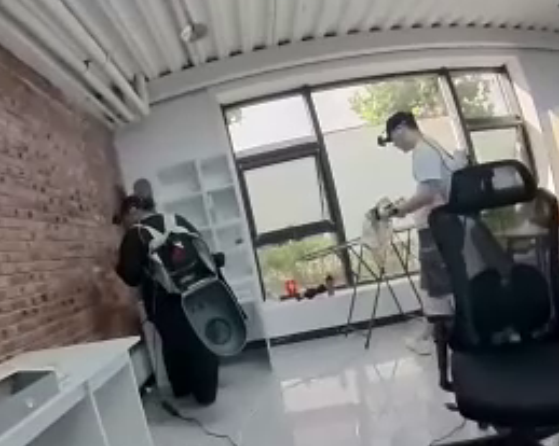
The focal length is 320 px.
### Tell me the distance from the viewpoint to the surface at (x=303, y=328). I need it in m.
I'd say 3.04 m.

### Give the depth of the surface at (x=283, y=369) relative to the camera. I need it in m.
It's roughly 2.41 m from the lens.

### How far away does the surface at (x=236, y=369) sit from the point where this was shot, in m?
That's 2.53 m.

